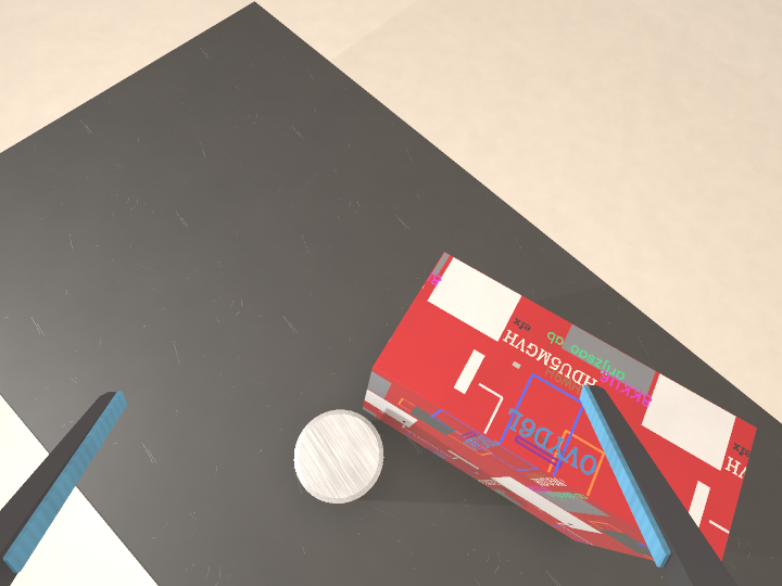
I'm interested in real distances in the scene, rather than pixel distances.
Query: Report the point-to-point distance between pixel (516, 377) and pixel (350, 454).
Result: ~154 millimetres
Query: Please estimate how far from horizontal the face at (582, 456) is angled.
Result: ~0°
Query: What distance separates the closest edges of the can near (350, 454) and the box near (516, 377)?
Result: ~19 millimetres
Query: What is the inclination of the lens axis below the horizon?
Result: ~68°
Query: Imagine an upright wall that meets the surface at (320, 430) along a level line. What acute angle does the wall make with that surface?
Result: ~90°
